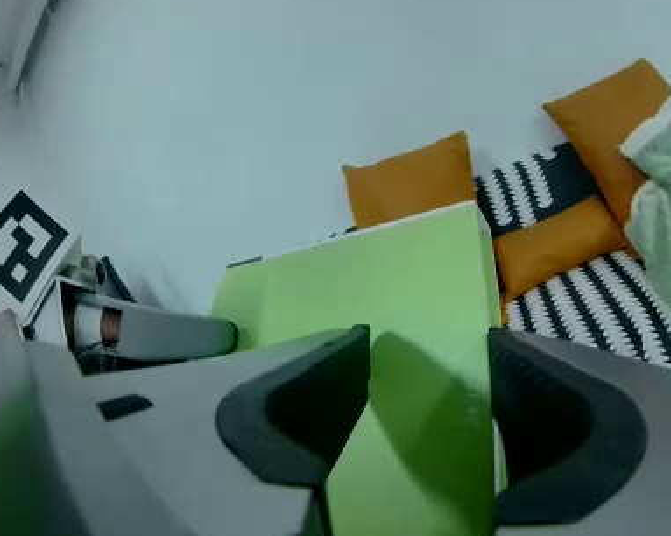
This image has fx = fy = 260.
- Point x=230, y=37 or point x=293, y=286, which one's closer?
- point x=293, y=286
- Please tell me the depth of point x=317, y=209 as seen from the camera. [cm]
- 93.6 cm
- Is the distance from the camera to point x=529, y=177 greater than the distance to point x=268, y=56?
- no
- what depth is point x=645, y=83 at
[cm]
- 25.5 cm
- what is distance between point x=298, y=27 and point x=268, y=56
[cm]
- 13.9 cm
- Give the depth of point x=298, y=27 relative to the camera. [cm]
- 63.0 cm
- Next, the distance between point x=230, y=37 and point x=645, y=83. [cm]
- 132.7 cm
